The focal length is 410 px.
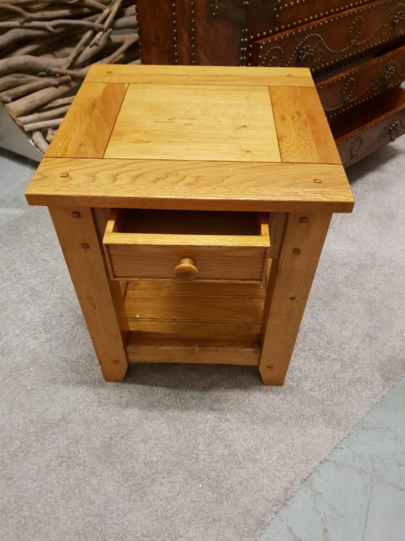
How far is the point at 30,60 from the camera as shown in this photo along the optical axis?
162 centimetres

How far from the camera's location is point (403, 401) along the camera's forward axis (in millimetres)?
980

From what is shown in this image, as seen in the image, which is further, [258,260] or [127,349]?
[127,349]

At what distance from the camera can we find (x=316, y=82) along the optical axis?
1.26 metres

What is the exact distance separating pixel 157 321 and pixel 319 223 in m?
0.49

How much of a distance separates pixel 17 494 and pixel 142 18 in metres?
1.21

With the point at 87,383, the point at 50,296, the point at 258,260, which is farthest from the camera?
the point at 50,296

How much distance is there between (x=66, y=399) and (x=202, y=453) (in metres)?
0.35

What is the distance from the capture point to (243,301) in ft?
3.41

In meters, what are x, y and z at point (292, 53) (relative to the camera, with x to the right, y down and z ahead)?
(0.24, -0.57, 1.09)

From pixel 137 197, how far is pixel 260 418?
60 centimetres

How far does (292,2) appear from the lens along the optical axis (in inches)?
39.9

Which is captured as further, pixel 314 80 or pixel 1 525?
pixel 314 80

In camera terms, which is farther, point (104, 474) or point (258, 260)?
point (104, 474)

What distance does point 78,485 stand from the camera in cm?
84

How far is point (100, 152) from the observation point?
70cm

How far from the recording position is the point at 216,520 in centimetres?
80

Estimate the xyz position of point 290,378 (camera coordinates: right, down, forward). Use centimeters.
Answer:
(22, 27, 103)

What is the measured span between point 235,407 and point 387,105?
1.31 metres

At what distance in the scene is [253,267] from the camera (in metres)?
0.66

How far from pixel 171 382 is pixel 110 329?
0.23 metres

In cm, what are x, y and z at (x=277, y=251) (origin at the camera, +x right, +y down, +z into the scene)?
(13, -3, 73)

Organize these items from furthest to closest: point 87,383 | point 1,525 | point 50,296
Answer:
1. point 50,296
2. point 87,383
3. point 1,525
